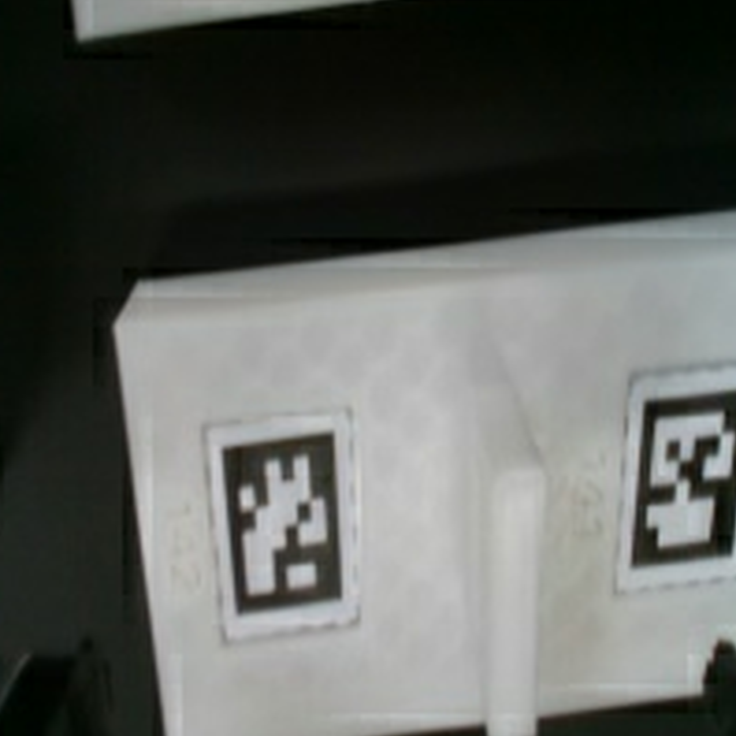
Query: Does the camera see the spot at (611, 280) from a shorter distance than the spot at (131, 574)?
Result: Yes
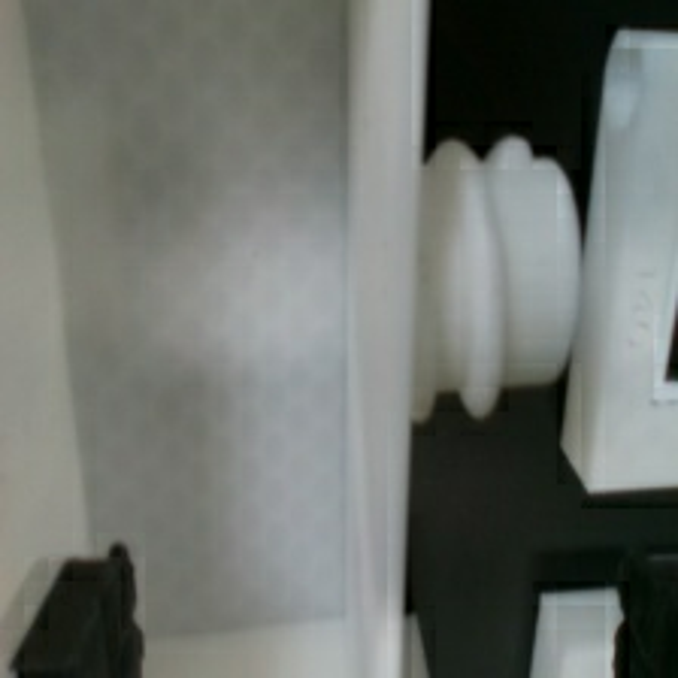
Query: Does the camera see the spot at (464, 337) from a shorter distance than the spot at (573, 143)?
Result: Yes
